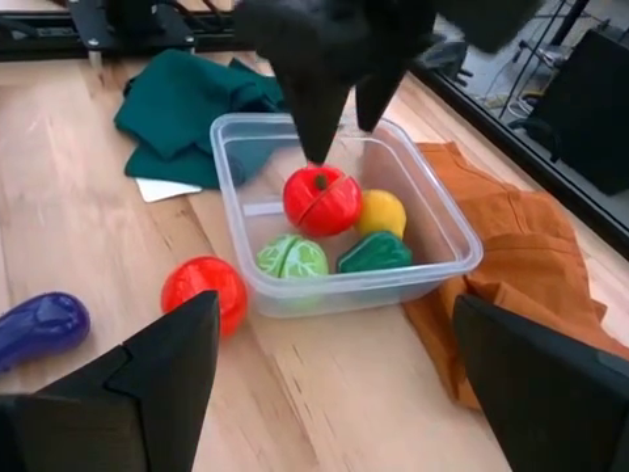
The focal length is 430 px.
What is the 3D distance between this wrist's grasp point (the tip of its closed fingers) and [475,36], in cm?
17.0

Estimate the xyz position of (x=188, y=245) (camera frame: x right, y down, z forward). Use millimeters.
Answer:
(-98, 8, 327)

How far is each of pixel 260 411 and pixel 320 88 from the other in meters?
0.19

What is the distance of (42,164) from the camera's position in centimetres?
34.6

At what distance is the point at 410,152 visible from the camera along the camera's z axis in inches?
14.26

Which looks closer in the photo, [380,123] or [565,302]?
[565,302]

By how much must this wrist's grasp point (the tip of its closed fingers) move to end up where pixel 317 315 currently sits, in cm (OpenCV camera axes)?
(-0.3, 3.8, 20.3)

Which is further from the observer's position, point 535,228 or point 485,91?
point 485,91

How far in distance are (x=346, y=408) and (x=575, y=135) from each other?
245.8 cm

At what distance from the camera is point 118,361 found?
0.07m

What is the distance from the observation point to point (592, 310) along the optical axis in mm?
330

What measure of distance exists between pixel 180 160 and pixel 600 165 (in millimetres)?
2432

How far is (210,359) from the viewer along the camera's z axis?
0.09 m

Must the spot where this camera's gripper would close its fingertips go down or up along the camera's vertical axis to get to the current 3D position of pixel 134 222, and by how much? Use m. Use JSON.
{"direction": "up", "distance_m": 0.030}

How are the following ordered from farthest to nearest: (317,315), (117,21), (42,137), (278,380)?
(117,21)
(42,137)
(317,315)
(278,380)

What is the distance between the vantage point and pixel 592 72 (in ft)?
6.89

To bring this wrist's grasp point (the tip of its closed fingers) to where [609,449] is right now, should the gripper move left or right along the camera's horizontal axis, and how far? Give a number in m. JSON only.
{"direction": "right", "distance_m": 0.039}

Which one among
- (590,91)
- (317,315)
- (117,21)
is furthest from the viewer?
(590,91)

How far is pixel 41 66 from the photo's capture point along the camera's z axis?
0.43 m

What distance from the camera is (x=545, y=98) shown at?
2300 mm

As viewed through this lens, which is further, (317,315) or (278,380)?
(317,315)

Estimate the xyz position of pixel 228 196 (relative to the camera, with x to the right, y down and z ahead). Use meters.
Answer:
(-0.056, -0.026, 0.275)

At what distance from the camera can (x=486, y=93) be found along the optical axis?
2624 mm

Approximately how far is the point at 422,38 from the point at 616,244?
1.075ft

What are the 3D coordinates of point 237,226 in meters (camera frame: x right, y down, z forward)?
(-0.047, -0.006, 0.260)

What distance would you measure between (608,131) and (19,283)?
2531 millimetres

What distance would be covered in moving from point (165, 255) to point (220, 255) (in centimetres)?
4.1
